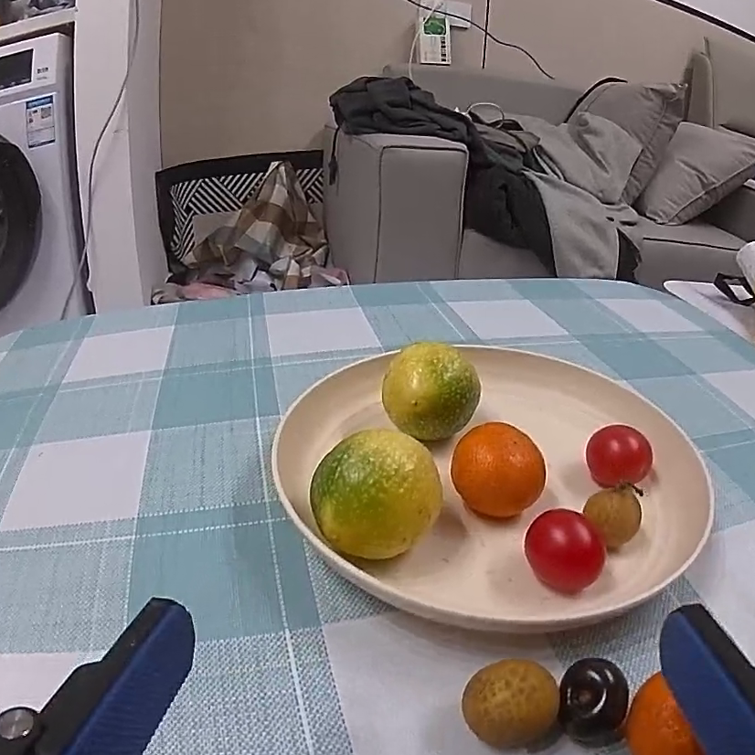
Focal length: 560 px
(1) Tap the yellow-green citrus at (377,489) on its right side, camera view. Does the yellow-green citrus end up farther or closer, relative to the small red cherry tomato at (566,547)?
Solution: Farther.
(2) If the yellow-green citrus drifted to the right in the image, would it gain clearance from the small red cherry tomato at (566,547)?
Solution: No.
